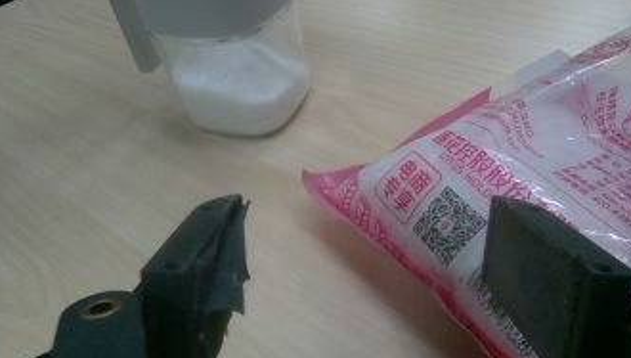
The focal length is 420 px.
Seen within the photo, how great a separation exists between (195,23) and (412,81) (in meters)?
0.143

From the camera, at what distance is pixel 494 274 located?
0.311 ft

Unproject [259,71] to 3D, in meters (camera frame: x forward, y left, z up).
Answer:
(0.232, 0.031, 0.059)

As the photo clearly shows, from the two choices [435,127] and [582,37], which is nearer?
[435,127]

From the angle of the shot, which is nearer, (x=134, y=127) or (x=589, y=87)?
(x=589, y=87)

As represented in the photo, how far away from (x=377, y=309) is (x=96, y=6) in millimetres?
439

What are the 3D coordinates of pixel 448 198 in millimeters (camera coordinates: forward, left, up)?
(146, -47, -7)

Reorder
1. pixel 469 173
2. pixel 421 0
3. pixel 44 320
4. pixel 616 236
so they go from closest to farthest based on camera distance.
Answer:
pixel 616 236
pixel 469 173
pixel 44 320
pixel 421 0

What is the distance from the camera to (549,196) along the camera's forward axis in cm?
13.0

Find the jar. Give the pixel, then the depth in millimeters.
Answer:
(228,60), 220 millimeters

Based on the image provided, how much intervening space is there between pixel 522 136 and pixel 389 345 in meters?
0.094

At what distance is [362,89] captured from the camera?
0.279 metres

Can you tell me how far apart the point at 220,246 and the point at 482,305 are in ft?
0.293

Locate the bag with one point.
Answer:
(534, 175)

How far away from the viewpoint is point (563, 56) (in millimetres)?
187

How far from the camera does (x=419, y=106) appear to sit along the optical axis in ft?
0.848

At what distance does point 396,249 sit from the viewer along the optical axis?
0.543 feet

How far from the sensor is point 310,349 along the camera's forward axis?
164 mm

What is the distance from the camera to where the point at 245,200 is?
0.225 metres
